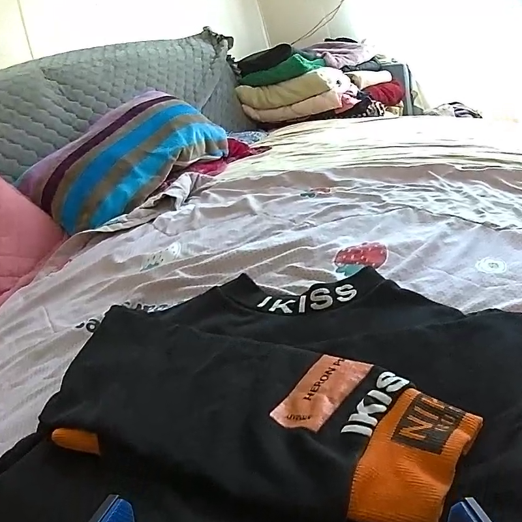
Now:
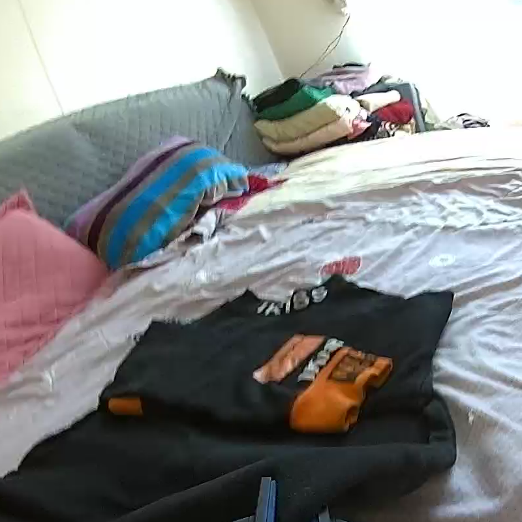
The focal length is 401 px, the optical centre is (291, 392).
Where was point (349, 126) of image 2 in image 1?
[338, 100]
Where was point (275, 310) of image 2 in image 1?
[284, 307]
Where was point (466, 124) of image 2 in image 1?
[458, 113]
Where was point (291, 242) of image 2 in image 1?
[290, 217]
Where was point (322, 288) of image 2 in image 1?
[349, 286]
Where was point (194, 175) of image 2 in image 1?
[169, 132]
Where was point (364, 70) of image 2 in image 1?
[358, 46]
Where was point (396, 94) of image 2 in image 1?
[387, 75]
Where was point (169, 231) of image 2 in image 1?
[136, 194]
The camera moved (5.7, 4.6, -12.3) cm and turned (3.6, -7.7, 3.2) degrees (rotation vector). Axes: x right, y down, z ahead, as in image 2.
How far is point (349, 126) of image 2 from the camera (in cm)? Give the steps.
Match in image 1: (338, 100)
Lens distortion: too large to triangulate
Estimated depth: about 161.3 cm
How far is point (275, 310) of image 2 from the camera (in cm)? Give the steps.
Match in image 1: (284, 307)
Lens distortion: small
With the camera's turn undone = (284, 307) rotated by (-3.6, 7.7, -3.2) degrees = (334, 332)
Parallax in x = 334 - 275 = 59 px
Pixels from centre = 334 - 291 = 43 px
Depth = (focal length * move right - pixels from centre * move ahead) / parallax = (401 * 5.7 - 43 * (-12.3)) / 59 = (2285.7 - (-528.9)) / 59 = 2814.6 / 59 = 47.7 cm
